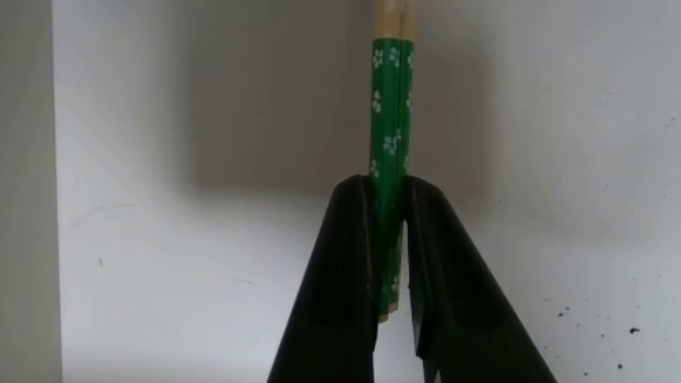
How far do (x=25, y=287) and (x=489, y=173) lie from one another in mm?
154

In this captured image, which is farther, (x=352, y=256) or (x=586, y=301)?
(x=586, y=301)

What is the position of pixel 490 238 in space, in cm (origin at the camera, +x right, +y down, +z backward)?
(5.3, 1.7, -15.8)

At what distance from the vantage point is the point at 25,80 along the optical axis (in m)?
0.130

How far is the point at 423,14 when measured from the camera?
145 millimetres

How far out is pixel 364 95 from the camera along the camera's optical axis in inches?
5.82

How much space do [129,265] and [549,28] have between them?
0.533 ft

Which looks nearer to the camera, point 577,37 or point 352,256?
point 352,256

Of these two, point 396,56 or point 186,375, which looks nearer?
point 396,56

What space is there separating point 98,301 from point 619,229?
186mm

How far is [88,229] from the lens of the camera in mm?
155

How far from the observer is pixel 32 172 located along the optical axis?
0.452ft

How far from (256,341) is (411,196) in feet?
0.275

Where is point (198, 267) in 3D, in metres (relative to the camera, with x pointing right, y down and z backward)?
(-0.050, 0.027, -0.160)

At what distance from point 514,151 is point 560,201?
0.025m

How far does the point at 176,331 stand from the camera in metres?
0.163

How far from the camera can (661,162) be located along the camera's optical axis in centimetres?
15.1

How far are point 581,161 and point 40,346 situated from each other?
0.194m

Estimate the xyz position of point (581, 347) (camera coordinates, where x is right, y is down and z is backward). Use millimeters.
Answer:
(90, 59, -164)

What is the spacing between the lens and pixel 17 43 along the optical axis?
125 millimetres

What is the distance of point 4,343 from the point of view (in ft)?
0.451
